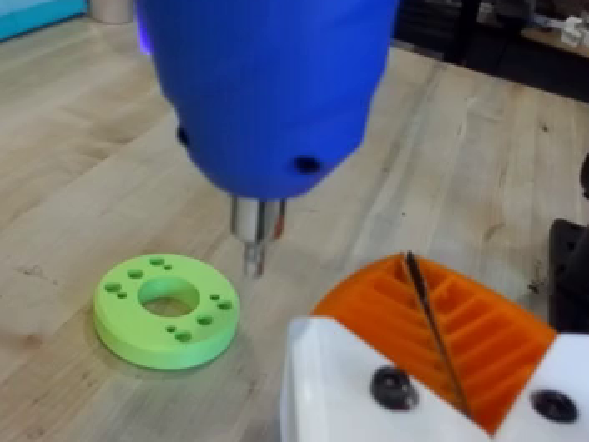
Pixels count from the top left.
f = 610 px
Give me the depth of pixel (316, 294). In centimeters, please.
Depth: 42.2 cm.
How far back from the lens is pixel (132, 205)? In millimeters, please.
Pixel (132, 205) sits about 462 mm away.
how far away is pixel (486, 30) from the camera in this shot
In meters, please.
It's 1.889 m away.
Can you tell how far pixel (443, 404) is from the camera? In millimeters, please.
92 mm from the camera.
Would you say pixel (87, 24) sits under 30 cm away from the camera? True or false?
False
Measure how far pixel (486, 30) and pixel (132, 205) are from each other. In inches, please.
That's roughly 66.4 in.
